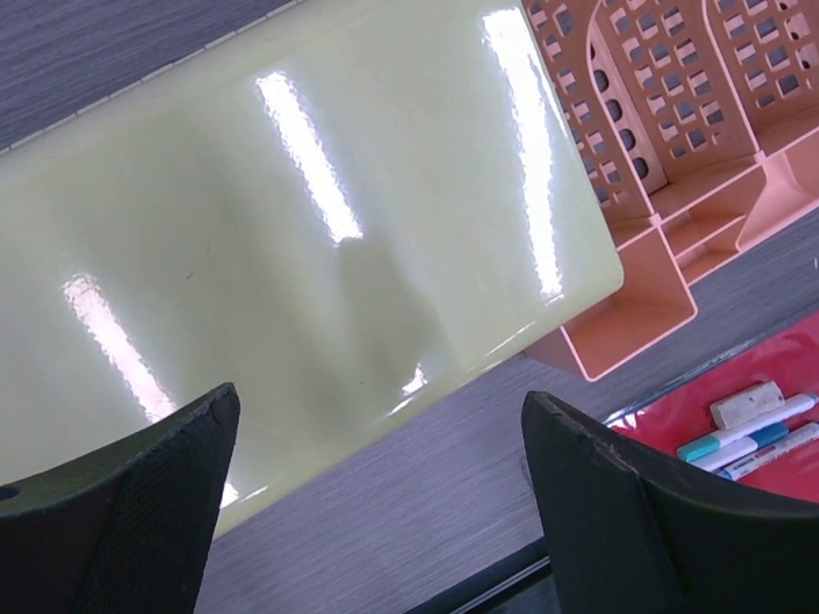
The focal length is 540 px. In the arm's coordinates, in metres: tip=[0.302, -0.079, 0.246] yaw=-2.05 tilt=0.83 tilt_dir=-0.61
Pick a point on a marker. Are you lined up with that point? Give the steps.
Marker: at (799, 404)
Going straight down, the gripper lands at: (369, 372)
Offset right in the image ≈ 0.358 m
Offset up in the image ≈ -0.055 m
Image right, in the arm's axes = (cos(yaw), sin(yaw)) = (cos(-2.05), sin(-2.05)) = (-0.461, -0.887)
Image up, in the arm's axes = (-sin(yaw), cos(yaw)) = (0.887, -0.461)
Move = offset right × image right + offset up × image up = 0.358 × (-0.461, -0.887) + (-0.055) × (0.887, -0.461) = (-0.214, -0.292) m
Goal = tip + move = (0.302, -0.079) + (-0.214, -0.292) = (0.088, -0.371) m
Length of the move = √((-0.214)² + (-0.292)²) = 0.362 m
Lined up (within 0.02 m)? 0.362 ≥ 0.02, so no
